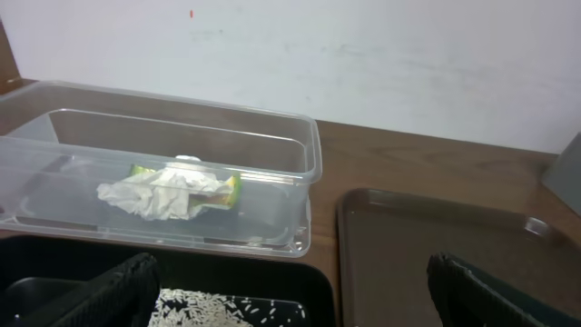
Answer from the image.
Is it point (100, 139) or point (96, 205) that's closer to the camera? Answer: point (96, 205)
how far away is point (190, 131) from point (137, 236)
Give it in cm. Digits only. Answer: 13.6
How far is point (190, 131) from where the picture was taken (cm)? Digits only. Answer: 36.3
